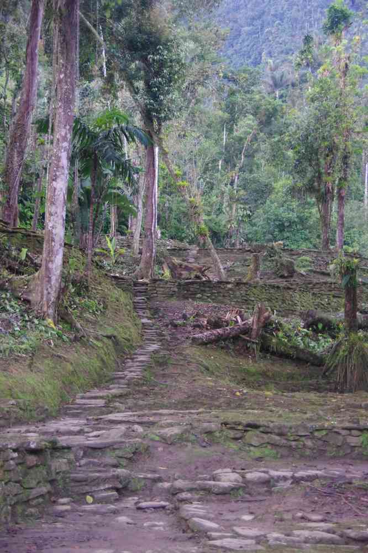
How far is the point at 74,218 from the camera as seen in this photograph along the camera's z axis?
1343 centimetres

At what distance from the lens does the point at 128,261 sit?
20453 millimetres

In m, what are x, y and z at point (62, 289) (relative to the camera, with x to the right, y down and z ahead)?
(-1.78, 0.19, 7.97)

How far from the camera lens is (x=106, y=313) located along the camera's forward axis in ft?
33.7

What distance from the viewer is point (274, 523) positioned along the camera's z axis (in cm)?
325

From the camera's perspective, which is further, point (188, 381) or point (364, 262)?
point (364, 262)

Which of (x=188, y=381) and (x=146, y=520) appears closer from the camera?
(x=146, y=520)

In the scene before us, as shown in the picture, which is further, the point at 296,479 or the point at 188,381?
the point at 188,381

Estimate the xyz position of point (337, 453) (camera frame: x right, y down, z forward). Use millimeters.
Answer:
(1333, 1527, 4711)

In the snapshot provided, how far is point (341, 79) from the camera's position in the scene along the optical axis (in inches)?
904

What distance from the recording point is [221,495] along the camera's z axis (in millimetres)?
3807

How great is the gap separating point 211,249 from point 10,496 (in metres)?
14.2

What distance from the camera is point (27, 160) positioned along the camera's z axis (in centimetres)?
1858

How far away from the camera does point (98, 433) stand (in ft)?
14.9

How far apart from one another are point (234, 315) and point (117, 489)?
24.6 ft

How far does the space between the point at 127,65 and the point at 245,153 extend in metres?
23.2

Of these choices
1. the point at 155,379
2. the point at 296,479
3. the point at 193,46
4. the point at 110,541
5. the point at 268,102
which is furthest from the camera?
the point at 268,102

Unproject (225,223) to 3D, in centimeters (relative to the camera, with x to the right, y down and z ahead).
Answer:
(233, -293, 3039)

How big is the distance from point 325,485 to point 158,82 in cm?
1395

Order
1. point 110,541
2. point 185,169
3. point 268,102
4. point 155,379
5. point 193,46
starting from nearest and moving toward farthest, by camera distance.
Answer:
point 110,541 → point 155,379 → point 193,46 → point 185,169 → point 268,102

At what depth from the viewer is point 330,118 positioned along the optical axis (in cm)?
2175

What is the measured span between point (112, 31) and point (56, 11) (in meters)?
8.61

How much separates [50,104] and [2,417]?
5451mm
